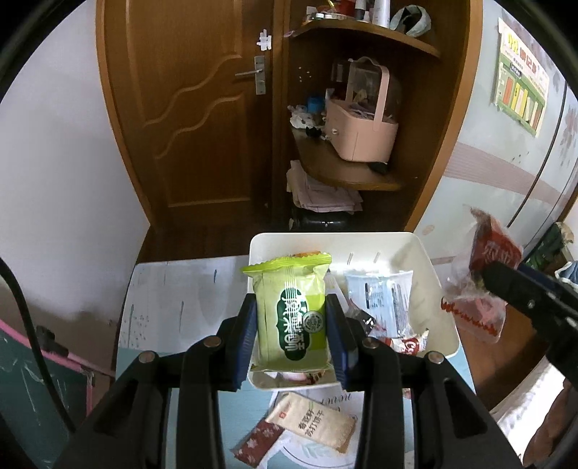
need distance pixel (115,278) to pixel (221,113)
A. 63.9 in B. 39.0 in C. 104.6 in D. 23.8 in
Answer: B
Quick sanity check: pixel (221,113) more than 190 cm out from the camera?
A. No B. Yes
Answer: A
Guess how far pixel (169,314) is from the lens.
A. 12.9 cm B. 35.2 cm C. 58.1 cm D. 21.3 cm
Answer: B
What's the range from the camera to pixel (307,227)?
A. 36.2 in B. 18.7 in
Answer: A
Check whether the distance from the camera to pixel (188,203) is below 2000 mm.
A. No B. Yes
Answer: B
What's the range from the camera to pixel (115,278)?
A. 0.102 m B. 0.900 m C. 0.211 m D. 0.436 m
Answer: B
